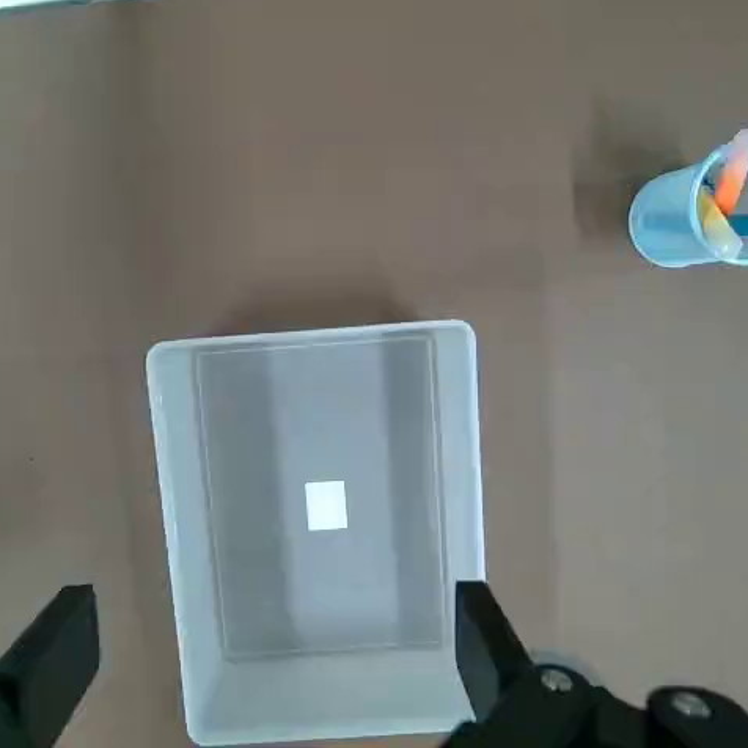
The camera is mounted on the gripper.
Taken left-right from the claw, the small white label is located 1.6 cm to the right.
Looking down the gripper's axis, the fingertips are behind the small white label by 38.4 cm.
